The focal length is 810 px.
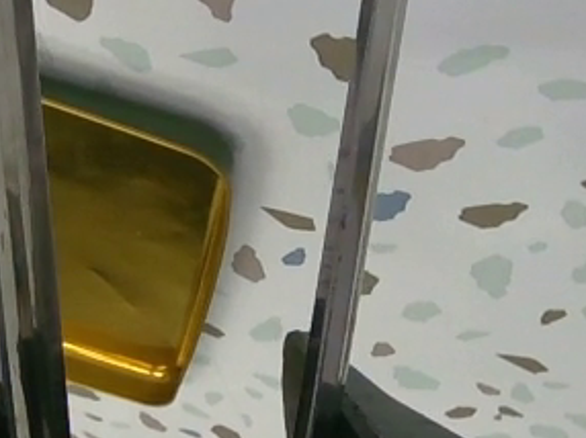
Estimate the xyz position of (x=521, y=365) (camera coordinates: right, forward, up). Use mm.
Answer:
(82, 306, -54)

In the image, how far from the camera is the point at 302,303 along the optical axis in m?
0.304

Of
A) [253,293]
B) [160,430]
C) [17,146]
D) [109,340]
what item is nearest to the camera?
[17,146]

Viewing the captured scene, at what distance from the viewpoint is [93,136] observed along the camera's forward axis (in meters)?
0.251

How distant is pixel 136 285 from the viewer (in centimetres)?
31.4

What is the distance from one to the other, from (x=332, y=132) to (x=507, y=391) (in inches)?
5.69

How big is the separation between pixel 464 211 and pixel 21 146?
18.1cm

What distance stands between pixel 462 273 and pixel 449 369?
2.40 inches

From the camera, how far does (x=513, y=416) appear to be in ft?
1.102

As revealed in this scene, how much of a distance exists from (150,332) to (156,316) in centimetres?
1.4

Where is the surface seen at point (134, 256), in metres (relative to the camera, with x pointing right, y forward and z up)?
(-0.060, 0.299, -0.014)

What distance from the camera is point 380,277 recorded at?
282 millimetres

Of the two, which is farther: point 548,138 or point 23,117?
point 548,138

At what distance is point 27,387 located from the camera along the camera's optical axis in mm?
94

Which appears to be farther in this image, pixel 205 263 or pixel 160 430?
pixel 160 430

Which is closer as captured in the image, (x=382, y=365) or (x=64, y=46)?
(x=64, y=46)

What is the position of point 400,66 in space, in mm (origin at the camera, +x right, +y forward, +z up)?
(27, 214, 39)

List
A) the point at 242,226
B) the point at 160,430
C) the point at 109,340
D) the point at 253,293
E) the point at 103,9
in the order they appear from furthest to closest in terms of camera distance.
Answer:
the point at 160,430 → the point at 109,340 → the point at 253,293 → the point at 242,226 → the point at 103,9

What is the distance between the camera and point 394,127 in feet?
0.754

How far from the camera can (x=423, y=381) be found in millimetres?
329

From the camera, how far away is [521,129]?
22.3 cm

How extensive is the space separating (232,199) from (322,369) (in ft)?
0.499
